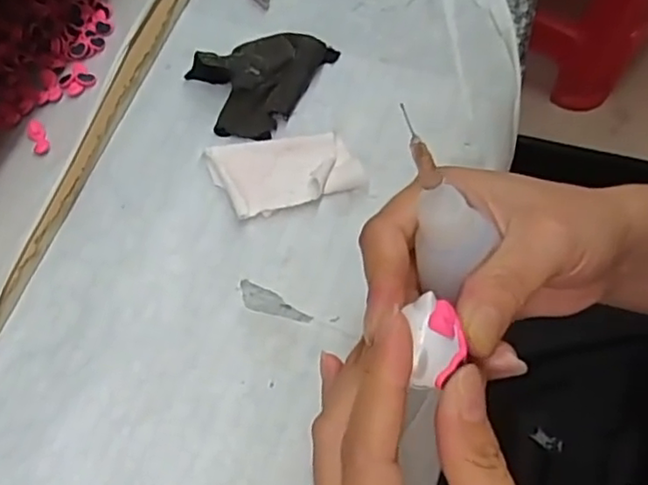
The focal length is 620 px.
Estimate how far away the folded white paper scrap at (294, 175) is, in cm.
35.0
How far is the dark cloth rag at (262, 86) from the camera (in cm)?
37.4
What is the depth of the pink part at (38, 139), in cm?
36.7
